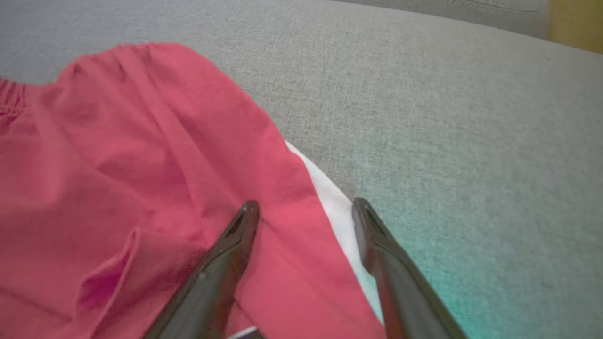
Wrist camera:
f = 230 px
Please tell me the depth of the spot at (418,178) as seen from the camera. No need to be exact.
From the lens, the spot at (418,178) is about 4 inches away.

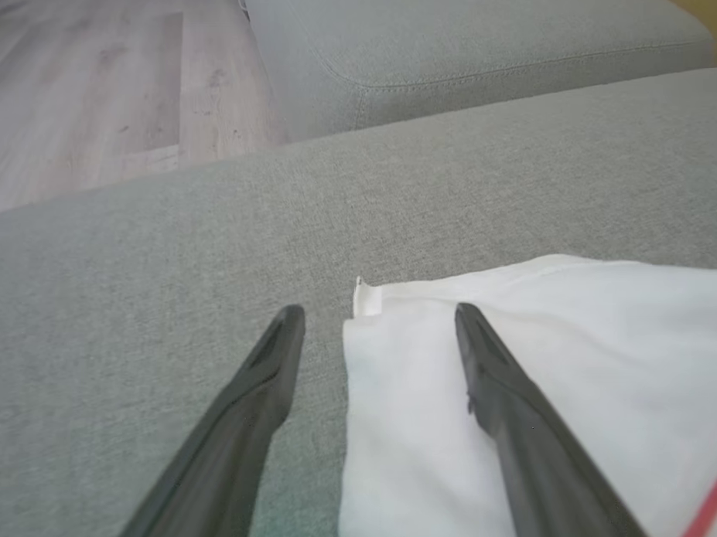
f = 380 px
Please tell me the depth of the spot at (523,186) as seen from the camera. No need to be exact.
From the lens, the spot at (523,186) is about 8 inches away.

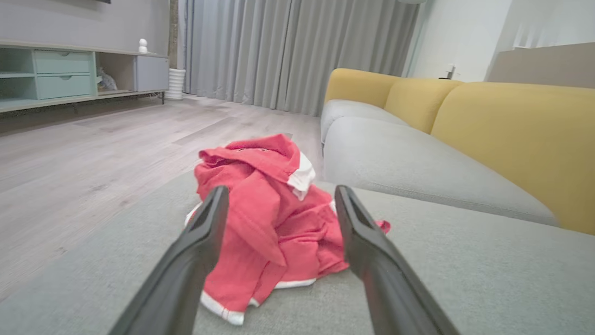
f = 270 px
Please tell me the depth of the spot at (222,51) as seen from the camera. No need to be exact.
From the lens, the spot at (222,51) is about 143 inches away.

